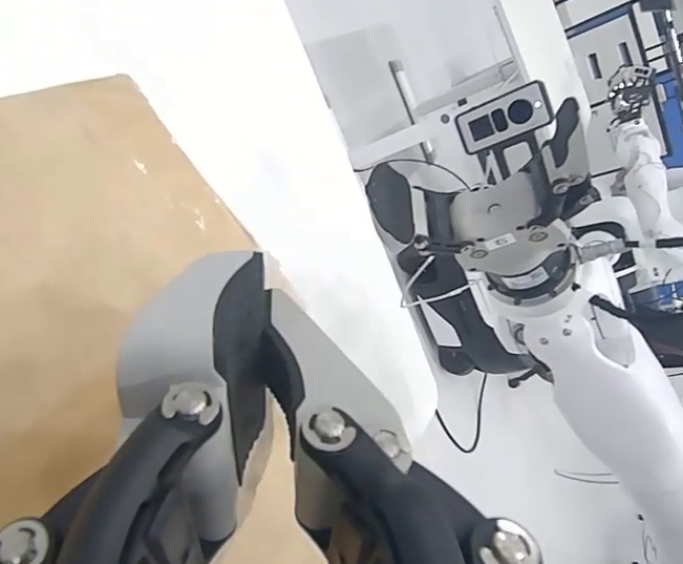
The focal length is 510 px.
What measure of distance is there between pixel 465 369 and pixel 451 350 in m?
0.096

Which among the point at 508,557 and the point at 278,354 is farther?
the point at 278,354

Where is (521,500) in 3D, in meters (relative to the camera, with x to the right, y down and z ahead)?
(0.921, 1.128, 2.695)

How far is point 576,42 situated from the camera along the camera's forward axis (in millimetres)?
2673

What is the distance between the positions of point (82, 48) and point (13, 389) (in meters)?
0.321

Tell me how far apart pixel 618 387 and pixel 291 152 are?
1.228 ft

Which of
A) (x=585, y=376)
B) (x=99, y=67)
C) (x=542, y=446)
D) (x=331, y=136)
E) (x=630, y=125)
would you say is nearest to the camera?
(x=99, y=67)

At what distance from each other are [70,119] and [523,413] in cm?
297.9

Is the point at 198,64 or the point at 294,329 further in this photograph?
the point at 198,64

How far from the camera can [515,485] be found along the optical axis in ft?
8.660

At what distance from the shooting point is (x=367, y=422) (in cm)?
9.4

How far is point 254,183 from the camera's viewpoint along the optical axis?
1.608 ft

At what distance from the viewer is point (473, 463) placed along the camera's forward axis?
2.322 metres

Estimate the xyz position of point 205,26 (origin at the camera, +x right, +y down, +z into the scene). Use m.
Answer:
(-0.130, -0.246, 0.468)

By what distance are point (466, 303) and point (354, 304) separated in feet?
4.425

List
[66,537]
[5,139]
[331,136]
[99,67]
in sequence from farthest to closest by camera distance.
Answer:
[331,136] → [99,67] → [5,139] → [66,537]

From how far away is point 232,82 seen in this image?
487mm

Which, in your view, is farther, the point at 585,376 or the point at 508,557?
the point at 585,376

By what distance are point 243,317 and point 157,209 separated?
0.088 meters

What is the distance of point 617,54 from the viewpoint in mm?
2601

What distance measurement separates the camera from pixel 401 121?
2.307 m

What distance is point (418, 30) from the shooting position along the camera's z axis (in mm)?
2687

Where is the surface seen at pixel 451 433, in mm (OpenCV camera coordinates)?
(458, 638, 2185)
